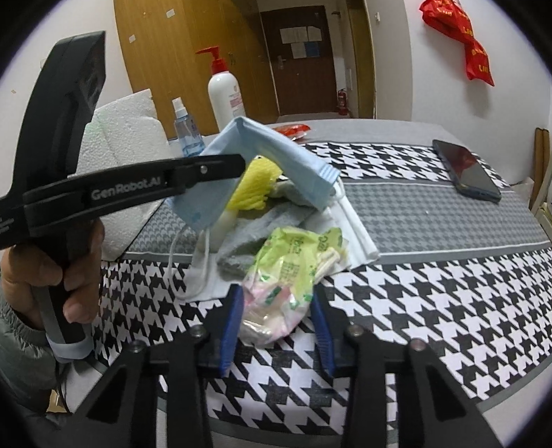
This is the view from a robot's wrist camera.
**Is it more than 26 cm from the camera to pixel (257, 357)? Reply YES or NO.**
NO.

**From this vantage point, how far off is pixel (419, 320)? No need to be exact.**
11 cm.

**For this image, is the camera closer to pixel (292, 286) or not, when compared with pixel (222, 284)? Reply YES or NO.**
YES.

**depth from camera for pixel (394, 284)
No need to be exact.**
13 cm.

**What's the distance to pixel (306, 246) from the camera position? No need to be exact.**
13 cm.

